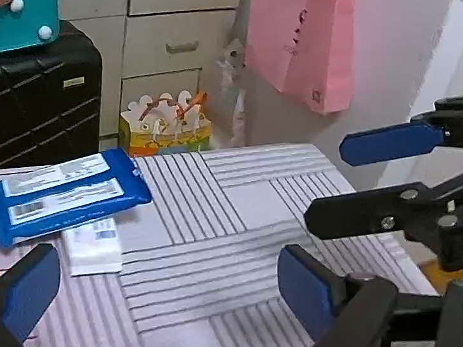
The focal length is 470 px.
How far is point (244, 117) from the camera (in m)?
1.314
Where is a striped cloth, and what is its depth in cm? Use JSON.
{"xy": [222, 232], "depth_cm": 39.8}
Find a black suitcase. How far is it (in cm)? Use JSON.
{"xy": [26, 106], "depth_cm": 90.9}
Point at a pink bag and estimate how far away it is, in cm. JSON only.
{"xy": [300, 44], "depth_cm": 97.3}
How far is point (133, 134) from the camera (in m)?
1.260
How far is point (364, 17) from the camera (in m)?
0.873
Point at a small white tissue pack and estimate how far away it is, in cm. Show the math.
Position in the image: (95, 249)
Opposite edges: (87, 224), (98, 273)
Apparent span = √((98 − 87)² + (273 − 224)²) = 50 px
Real span ≈ 3.9 cm
Distance from the camera = focal length × real span / apparent span = 470 × 3.9 / 50 = 36.7 cm
